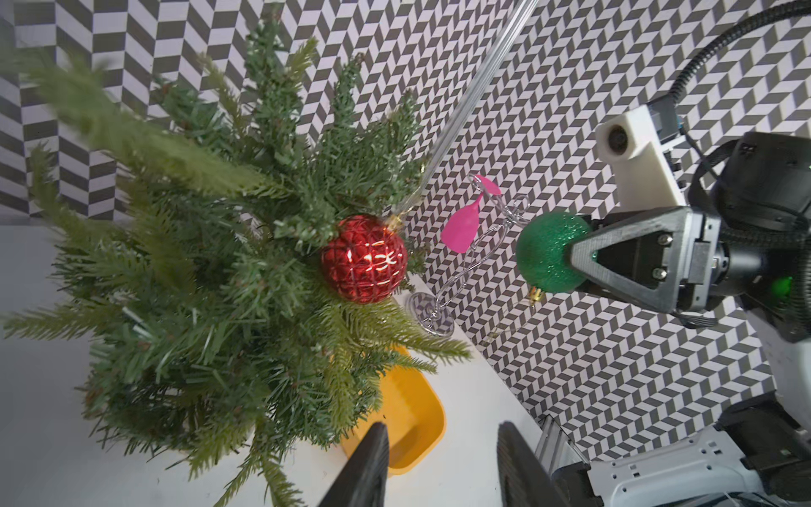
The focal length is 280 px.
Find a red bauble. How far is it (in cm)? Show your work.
Pixel: (364, 259)
Edge pixels: (338, 292), (389, 229)
Size in pixels = sqrt((389 - 338)**2 + (292 - 229)**2) = 81 px
Real size ~ 4.8 cm
Distance from the camera = focal length * real size / size in pixels = 280 * 4.8 / 81 = 16.6 cm
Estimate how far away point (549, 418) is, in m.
0.752
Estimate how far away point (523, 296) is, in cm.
75.3
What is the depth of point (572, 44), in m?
0.650
